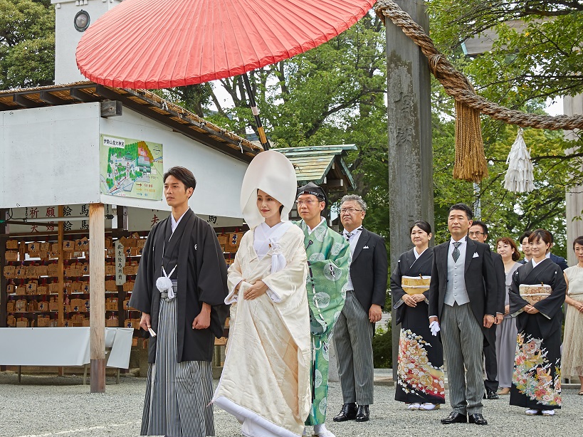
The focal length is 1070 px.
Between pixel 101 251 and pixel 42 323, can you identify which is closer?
pixel 101 251

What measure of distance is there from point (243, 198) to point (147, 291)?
91 cm

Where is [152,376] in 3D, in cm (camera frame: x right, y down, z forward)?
(-95, 108, 730)

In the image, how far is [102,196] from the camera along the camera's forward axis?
40.4ft

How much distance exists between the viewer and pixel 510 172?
12.6 meters

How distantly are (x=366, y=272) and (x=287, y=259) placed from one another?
87.8 inches

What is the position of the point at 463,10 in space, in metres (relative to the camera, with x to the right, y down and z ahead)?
(2.26, -2.77, 14.45)

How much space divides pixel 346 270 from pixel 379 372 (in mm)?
7129

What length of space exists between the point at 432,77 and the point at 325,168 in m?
5.47

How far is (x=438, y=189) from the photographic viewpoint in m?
22.9

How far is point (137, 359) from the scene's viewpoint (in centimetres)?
1644

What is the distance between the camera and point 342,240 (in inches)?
328

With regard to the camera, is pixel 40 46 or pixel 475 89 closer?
pixel 475 89

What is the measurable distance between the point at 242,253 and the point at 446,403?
404cm

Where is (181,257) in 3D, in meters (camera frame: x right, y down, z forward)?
(-0.74, 0.26, 7.14)

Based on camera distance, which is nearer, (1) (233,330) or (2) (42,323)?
(1) (233,330)

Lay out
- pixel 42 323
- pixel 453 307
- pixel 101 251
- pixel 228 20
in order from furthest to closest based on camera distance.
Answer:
pixel 42 323, pixel 101 251, pixel 453 307, pixel 228 20

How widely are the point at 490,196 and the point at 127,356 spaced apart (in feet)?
39.5

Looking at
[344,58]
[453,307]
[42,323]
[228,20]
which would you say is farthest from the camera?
[344,58]

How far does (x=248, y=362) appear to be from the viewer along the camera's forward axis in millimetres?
6929

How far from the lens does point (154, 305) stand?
23.9 feet

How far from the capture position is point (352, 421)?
29.7 feet

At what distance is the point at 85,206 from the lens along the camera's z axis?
47.3 ft
